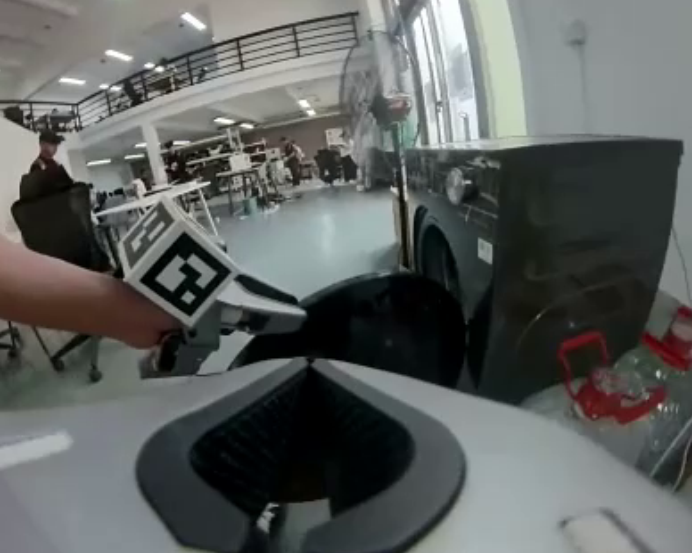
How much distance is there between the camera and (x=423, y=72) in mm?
2678

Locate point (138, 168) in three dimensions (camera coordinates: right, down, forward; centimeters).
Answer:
(-399.8, -195.7, 398.2)

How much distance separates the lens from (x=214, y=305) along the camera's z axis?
0.223m

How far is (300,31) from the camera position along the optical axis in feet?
10.885

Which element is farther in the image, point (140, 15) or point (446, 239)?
point (140, 15)

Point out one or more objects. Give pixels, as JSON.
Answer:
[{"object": "door", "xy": [387, 323]}]

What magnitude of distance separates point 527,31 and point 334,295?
4.681ft

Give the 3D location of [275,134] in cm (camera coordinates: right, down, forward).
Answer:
(-124.7, -254.3, 428.6)

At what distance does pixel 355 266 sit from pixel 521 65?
5.235 feet

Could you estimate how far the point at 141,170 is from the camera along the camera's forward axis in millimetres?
4016

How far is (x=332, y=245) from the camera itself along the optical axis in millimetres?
2418

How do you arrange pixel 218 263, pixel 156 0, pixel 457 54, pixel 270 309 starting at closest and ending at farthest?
pixel 218 263 → pixel 270 309 → pixel 457 54 → pixel 156 0

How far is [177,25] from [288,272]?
4.871 m

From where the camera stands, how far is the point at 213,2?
2.661 meters

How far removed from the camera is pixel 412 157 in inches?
26.21

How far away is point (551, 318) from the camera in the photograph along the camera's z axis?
429mm

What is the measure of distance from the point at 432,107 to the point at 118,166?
5592mm

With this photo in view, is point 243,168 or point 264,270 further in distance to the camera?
point 243,168
